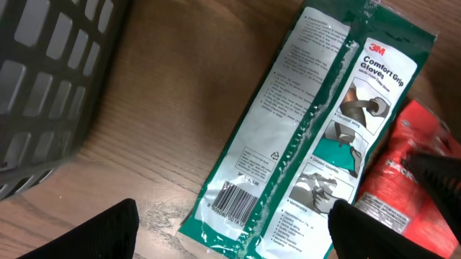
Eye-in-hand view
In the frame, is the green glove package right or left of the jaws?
Right
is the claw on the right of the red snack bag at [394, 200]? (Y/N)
N
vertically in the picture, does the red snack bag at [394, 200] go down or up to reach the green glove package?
Up
